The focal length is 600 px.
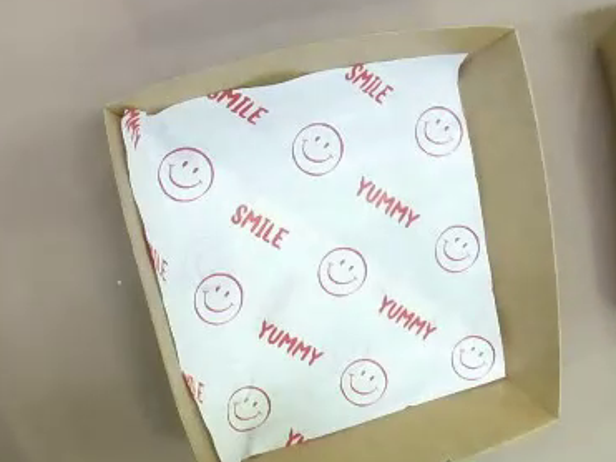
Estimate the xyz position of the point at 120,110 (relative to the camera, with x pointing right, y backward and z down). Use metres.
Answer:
(-0.054, -0.169, -0.036)

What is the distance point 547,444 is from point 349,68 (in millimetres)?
184

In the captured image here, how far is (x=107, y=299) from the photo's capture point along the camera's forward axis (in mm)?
200

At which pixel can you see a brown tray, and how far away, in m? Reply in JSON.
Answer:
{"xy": [324, 278], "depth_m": 0.214}

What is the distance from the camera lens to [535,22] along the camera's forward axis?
216 mm

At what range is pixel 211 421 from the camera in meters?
0.201

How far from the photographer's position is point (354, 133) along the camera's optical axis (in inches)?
8.16

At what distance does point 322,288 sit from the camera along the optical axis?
214 mm

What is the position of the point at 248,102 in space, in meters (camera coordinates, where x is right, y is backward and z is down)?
(-0.019, -0.190, -0.042)

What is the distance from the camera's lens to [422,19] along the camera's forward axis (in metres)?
0.207

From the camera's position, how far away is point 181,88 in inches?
6.84

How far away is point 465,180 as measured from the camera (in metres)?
0.220

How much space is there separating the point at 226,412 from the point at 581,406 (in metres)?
0.161

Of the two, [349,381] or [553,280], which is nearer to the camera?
[553,280]

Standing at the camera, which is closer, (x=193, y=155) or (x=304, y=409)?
(x=193, y=155)

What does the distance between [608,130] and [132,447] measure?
0.755 feet

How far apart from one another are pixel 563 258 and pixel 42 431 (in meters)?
0.217

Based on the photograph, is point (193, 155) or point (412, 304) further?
point (412, 304)
